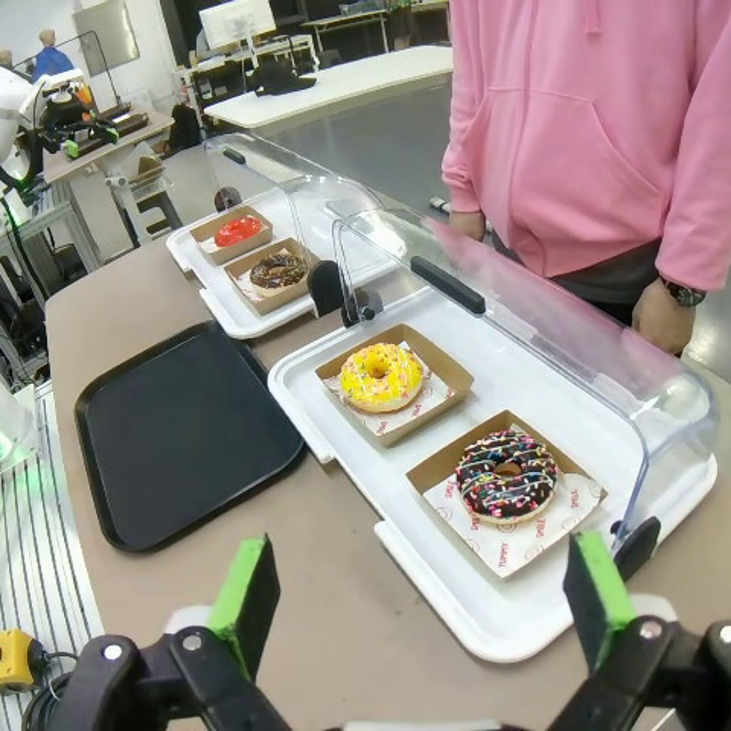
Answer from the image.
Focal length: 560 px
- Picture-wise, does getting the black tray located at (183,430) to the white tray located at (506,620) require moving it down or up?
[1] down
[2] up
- 1
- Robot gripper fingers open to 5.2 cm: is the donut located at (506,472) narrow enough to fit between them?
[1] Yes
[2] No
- 2
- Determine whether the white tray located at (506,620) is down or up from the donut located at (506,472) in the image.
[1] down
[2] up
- 1
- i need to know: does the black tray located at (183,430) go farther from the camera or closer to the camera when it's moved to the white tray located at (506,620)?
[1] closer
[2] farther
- 1
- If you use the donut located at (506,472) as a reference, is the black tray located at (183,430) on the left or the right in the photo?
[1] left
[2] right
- 1
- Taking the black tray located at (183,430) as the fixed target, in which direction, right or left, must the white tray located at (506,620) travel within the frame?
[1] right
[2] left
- 2
